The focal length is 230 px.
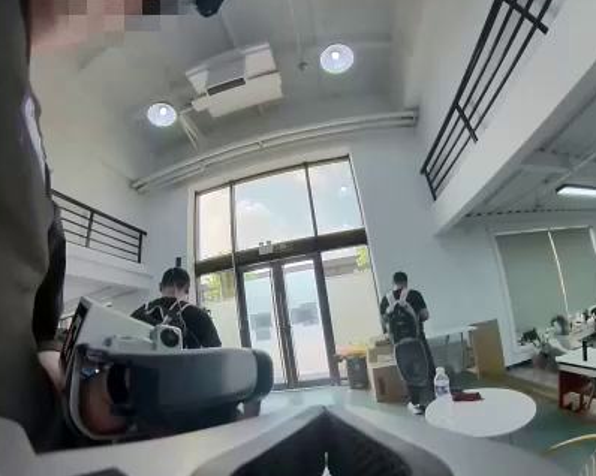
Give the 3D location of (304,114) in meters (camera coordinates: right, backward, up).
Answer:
(0.102, -4.612, 2.553)

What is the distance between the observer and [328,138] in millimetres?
4458

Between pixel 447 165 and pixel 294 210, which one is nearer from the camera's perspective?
pixel 447 165

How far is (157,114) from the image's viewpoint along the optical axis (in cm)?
361.8

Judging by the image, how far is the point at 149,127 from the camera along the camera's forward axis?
4607 millimetres

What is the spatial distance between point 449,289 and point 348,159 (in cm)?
314.2

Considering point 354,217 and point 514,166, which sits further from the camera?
point 354,217

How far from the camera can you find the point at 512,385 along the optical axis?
1682 millimetres

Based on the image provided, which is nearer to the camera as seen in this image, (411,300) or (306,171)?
(411,300)

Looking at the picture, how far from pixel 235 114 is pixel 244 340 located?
14.926 ft

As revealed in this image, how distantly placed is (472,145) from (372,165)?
193.8 centimetres

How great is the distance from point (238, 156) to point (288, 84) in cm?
170.2

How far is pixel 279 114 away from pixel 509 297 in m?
5.667

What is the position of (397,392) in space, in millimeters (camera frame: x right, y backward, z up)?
(1231, -2194, -1877)

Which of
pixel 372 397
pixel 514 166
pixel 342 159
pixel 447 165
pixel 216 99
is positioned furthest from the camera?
pixel 342 159

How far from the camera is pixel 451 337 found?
8.763 feet

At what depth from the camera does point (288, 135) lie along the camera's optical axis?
435.6 cm

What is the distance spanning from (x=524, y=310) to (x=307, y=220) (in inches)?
173.34

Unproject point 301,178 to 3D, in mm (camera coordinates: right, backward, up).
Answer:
(66, -4636, 1189)

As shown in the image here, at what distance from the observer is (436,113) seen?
322.5 centimetres

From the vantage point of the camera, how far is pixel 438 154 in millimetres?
3316

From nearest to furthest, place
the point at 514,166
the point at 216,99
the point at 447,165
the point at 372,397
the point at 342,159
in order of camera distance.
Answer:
the point at 514,166
the point at 372,397
the point at 447,165
the point at 216,99
the point at 342,159

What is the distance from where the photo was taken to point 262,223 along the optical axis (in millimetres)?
4442
